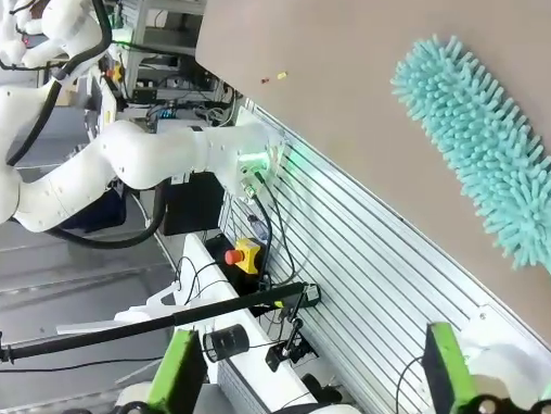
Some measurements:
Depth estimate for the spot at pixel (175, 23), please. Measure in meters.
2.61
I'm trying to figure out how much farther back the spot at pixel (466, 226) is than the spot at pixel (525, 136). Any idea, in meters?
0.10
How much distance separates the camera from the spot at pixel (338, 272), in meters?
0.85
